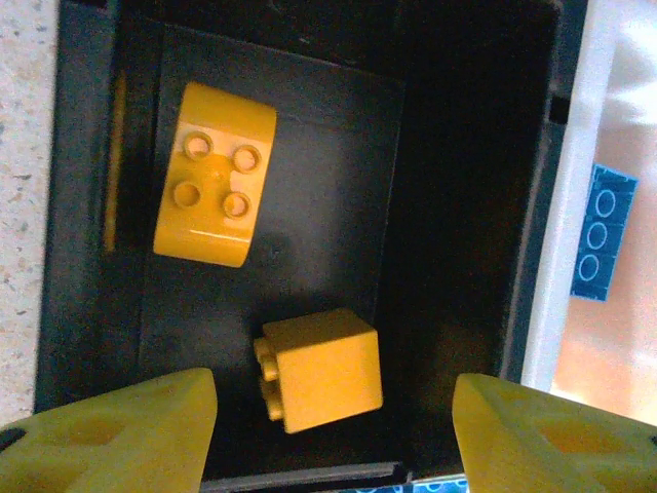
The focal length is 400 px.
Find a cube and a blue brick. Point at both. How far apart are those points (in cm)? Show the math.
Cube: pixel (324, 369), depth: about 14.3 cm
Blue brick: pixel (606, 230), depth: about 19.3 cm
Difference across the image: about 14.6 cm
Depth difference = 19.3 - 14.3 = 5.0 cm
Straight-line distance = sqrt(difference across the image^2 + depth difference^2) = sqrt(14.6^2 + 5.0^2) = 15.4 cm
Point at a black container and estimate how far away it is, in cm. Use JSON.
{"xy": [82, 307], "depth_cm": 8.5}
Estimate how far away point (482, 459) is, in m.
0.076
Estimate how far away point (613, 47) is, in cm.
10.9
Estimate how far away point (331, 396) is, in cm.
14.5
